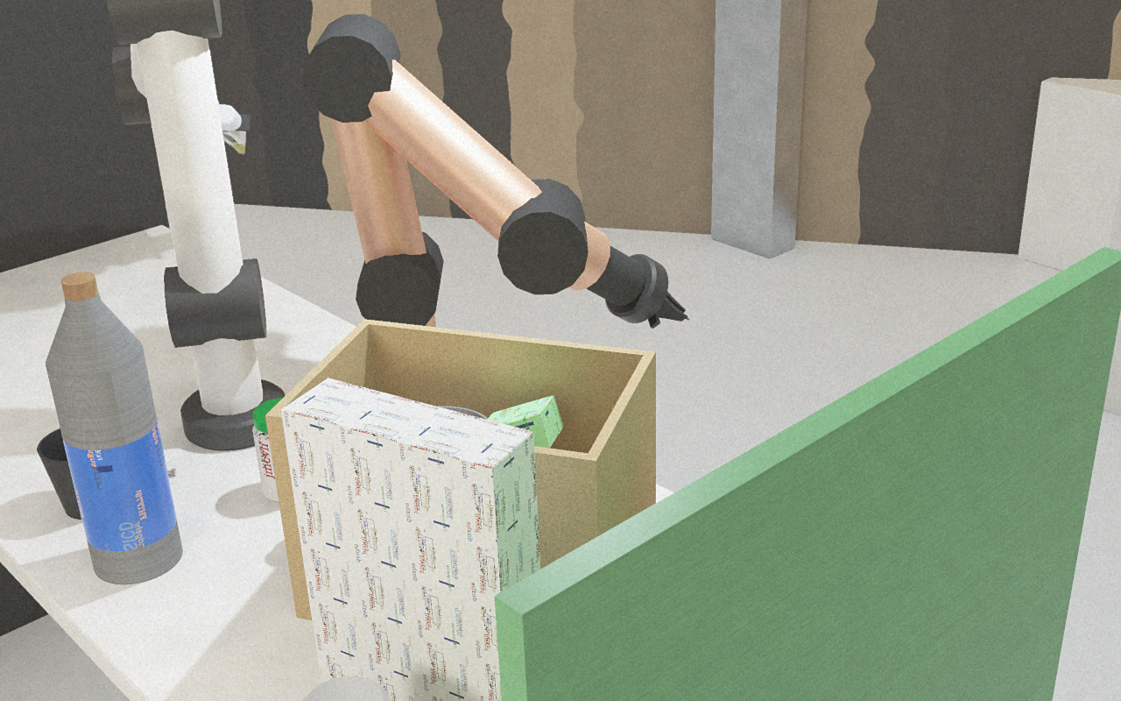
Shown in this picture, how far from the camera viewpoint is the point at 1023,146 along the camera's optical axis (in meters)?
3.402

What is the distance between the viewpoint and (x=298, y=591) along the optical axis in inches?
48.38

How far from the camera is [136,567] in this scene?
1.293 m

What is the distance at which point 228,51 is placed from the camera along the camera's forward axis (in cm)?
385.8

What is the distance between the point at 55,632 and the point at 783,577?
1805 mm

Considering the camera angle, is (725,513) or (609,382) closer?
(725,513)

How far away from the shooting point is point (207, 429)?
1.510 m

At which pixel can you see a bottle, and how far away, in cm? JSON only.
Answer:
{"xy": [112, 439], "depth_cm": 122.9}

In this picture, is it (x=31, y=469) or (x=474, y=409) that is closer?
(x=474, y=409)

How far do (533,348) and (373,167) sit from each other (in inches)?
13.30

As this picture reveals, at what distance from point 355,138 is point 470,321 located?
6.020ft

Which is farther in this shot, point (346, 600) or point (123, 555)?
point (123, 555)

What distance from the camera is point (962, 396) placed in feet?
2.754

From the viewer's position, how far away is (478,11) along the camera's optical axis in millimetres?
3611

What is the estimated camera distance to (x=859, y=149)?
351.3 centimetres

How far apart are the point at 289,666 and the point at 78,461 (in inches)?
11.16

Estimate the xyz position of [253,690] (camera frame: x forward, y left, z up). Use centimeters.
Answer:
(115.5, 27.0, -29.9)

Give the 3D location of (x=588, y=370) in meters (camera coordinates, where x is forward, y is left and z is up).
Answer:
(1.250, -0.026, -0.019)
